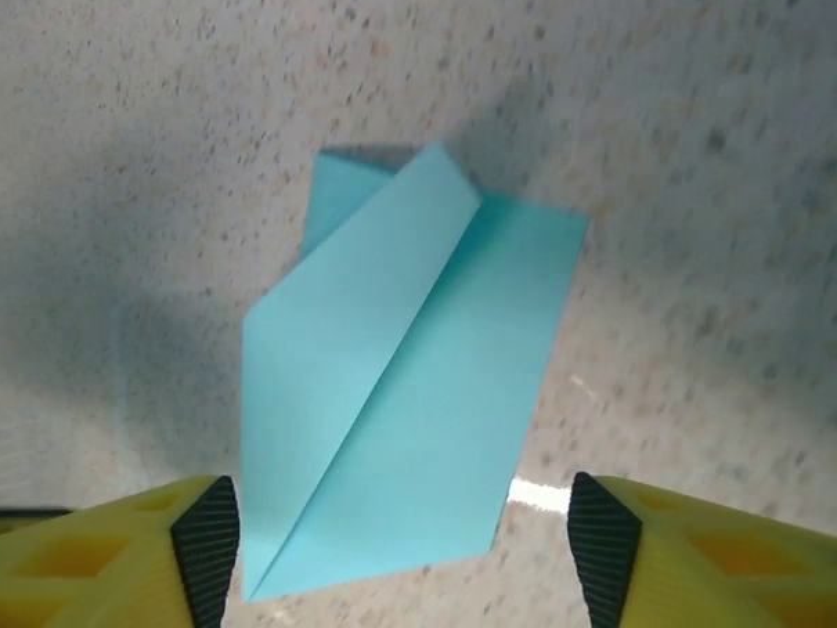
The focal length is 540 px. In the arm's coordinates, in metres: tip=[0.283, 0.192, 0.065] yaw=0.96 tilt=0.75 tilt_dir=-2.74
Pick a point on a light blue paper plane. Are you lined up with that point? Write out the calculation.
Light blue paper plane: at (383, 440)
Where the gripper would land if lowered straight down: (545, 419)
Gap right in the image: about -0.055 m
Gap up in the image: about -0.018 m
Image right, in the arm's axes = (cos(yaw), sin(yaw)) = (cos(0.96), sin(0.96)) = (0.574, 0.819)
Image up, in the arm's axes = (-sin(yaw), cos(yaw)) = (-0.819, 0.574)
Move = gap right * image right + gap up * image up = -0.055 * (0.574, 0.819) + (-0.018) * (-0.819, 0.574) = (-0.017, -0.055) m
Goal = tip + move = (0.283, 0.192) + (-0.017, -0.055) = (0.266, 0.137) m
Distance to move = sqrt((-0.017)^2 + (-0.055)^2) = 0.058 m
Lined up (within 0.02 m)? 0.058 >= 0.02, so no
